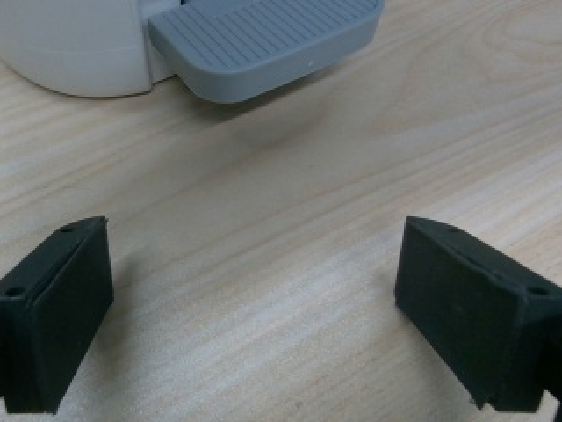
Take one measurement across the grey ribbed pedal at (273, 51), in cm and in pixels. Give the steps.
Real size: about 6.0 cm
Opposite edges: (160, 51), (353, 51)
Size in pixels = 353 - 160 = 193 px
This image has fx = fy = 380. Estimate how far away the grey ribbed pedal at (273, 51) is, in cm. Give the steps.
Distance = focal length * real size / size in pixels = 380 * 6.0 / 193 = 11.8 cm
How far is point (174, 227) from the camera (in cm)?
11.6
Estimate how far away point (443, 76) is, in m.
0.15
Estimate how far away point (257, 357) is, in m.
0.10
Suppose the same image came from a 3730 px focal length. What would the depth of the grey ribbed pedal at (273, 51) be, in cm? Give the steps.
Distance = focal length * real size / size in pixels = 3730 * 6.0 / 193 = 116.0 cm
